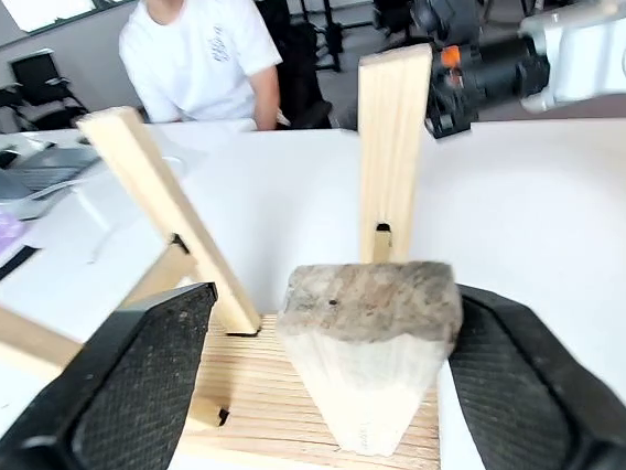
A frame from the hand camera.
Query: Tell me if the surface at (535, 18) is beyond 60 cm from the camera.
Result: no
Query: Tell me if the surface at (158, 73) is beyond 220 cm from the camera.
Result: no
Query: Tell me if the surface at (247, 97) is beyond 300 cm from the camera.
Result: no
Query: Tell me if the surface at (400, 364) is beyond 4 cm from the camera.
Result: yes
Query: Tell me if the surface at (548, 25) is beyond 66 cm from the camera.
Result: no
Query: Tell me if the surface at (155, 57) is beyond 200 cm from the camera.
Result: no
